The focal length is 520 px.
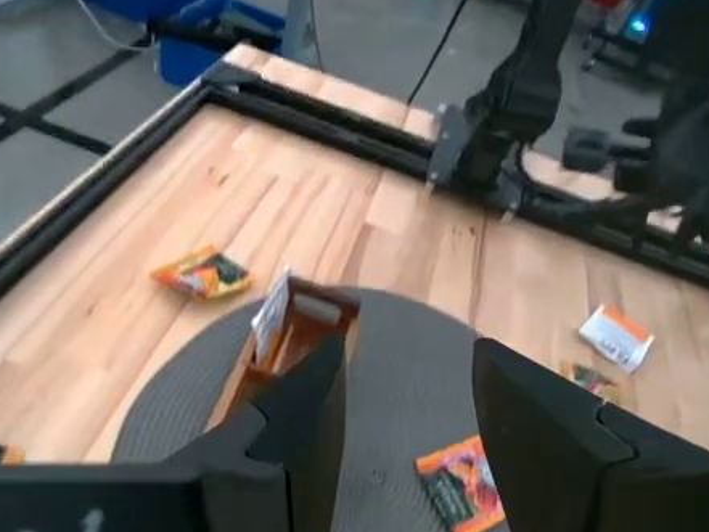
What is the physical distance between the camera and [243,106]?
68.0 centimetres

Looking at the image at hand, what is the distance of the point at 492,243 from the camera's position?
62.7 cm

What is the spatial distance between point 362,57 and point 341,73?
25.7 centimetres

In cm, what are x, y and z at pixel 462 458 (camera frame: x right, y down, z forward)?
(8.7, 15.6, 41.7)

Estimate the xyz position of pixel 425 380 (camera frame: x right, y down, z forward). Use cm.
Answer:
(6.4, 10.3, 46.6)

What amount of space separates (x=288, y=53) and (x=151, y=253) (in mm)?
2008

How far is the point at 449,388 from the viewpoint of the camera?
466 mm

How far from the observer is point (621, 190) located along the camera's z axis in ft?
1.328

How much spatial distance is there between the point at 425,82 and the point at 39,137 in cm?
185.0

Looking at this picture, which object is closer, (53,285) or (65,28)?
(53,285)

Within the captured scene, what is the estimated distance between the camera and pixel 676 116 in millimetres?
352

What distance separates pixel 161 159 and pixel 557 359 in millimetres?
477

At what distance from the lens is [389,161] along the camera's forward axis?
0.678 meters

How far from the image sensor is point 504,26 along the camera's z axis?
372.1 cm

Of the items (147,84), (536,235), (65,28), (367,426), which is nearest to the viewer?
(367,426)

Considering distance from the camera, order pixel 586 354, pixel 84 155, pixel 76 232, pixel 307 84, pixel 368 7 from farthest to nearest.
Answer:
pixel 368 7
pixel 84 155
pixel 307 84
pixel 586 354
pixel 76 232

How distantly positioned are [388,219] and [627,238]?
1.079 ft

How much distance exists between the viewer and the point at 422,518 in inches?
14.97

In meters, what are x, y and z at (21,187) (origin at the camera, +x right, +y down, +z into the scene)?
(-1.031, -0.244, 1.624)

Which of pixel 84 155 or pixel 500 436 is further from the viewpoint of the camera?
pixel 84 155

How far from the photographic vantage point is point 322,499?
0.261 feet

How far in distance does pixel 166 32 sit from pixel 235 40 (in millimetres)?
272
